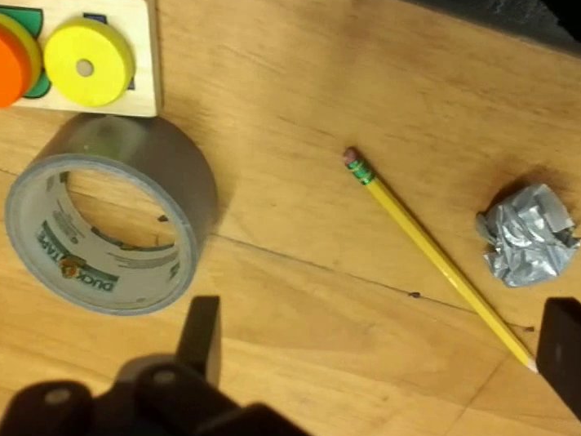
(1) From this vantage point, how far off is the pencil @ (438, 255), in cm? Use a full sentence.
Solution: The pencil @ (438, 255) has a depth from the camera of 30.9 cm.
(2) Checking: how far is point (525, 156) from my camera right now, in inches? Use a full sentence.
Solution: Along the camera's viewing axis, point (525, 156) is 11.0 in out.
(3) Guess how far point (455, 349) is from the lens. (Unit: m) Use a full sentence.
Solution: The estimated depth of point (455, 349) from the camera is 0.354 m.
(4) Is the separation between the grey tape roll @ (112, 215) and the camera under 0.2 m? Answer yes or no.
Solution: No
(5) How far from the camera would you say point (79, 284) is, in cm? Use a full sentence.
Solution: Measured from the camera, point (79, 284) is 29.7 cm away.
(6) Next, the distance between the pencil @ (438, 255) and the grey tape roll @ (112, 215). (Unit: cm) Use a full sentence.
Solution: The vector from the pencil @ (438, 255) to the grey tape roll @ (112, 215) has a length of 17.4 cm.
